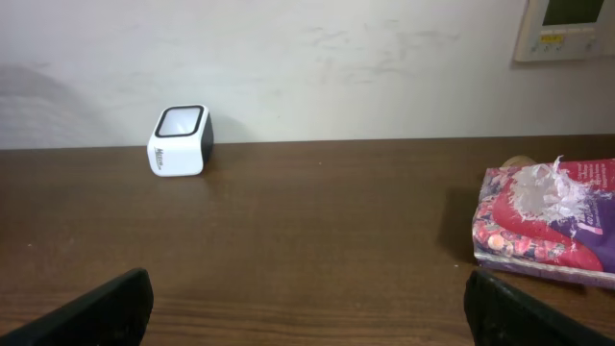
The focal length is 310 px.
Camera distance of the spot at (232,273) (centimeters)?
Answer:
33.4 cm.
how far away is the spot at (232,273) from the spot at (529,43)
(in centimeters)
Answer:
57.7 cm.
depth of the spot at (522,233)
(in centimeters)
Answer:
28.3 cm.
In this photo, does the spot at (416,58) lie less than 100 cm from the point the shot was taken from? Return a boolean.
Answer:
True
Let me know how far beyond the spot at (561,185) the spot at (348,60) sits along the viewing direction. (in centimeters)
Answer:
26.5 cm.
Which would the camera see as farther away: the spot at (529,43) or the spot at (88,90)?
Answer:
The spot at (88,90).
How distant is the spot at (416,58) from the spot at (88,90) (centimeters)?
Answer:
63.6 cm.
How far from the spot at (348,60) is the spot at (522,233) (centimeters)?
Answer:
39.9 cm.
